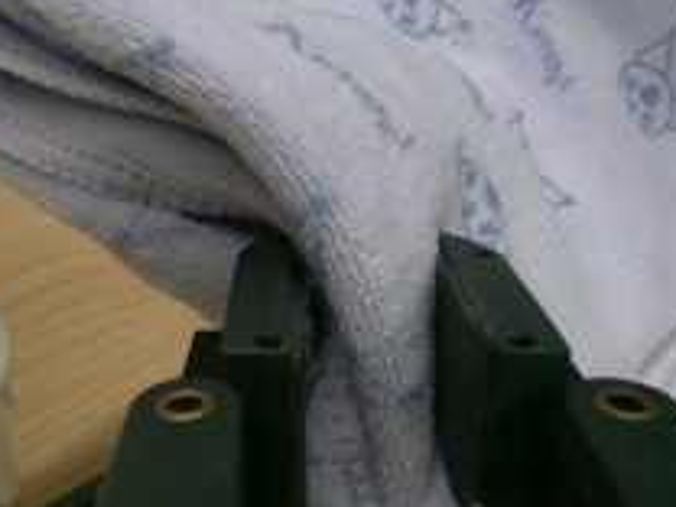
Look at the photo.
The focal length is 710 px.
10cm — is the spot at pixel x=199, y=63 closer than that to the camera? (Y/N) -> Y
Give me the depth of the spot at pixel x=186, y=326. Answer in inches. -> 10.7in
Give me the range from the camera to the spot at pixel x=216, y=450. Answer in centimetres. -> 6.3cm
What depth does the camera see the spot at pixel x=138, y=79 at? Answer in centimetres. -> 8.6cm
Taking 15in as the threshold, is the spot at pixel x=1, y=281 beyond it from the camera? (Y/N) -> N
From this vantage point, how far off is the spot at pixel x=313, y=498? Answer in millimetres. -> 90mm
